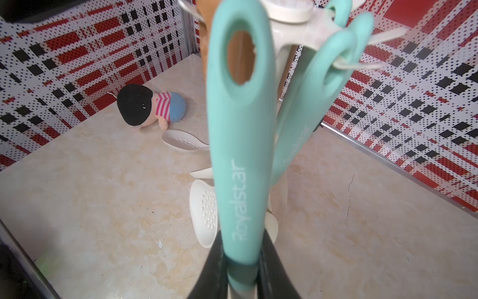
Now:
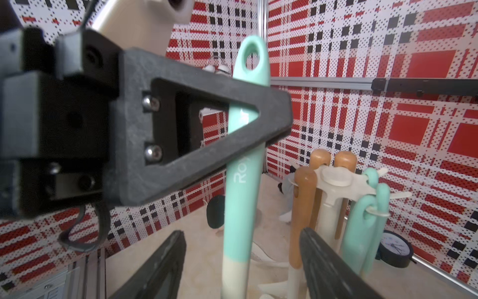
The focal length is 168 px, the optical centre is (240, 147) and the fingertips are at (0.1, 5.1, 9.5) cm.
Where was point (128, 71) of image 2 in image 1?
out of view
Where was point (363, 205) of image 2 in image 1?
[331, 54]
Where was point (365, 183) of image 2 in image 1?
[330, 21]
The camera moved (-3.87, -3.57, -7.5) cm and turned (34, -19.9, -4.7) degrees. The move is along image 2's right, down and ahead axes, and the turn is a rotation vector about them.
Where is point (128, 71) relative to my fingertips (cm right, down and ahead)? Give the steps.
Same point in image 1: out of view, so can't triangulate
Depth by eye: about 7.6 cm
Right of the camera: about -5.1 cm
Down from the camera: about -3.2 cm
From the fingertips = (right, down, depth) - fingertips = (-5.1, -3.2, 7.6) - (0.1, 5.1, 9.5) = (-5.2, -8.3, -1.9) cm
Is that point where the fingertips would close? no
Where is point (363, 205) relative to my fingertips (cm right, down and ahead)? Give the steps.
Same point in image 1: (331, 54)
Lens distortion: small
With the camera's turn undone = (331, 54) rotated by (-34, 19.9, 4.7) degrees = (412, 164)
Disparity in x = 412 - 363 = 49 px
Pixels from centre = 412 - 240 = 172 px
Depth = (focal length * move right - pixels from centre * move ahead) / disparity = (168 * (-3.87) - 172 * (-7.5)) / 49 = (-650.16 - (-1290)) / 49 = 639.84 / 49 = 13.1 cm
Right of the camera: about 9.7 cm
Down from the camera: about 4.3 cm
From the fingertips = (right, down, depth) - fingertips = (9.7, 4.3, 13.1) - (0.1, 5.1, 9.5) = (9.6, -0.8, 3.6) cm
Is that point where the fingertips would close? no
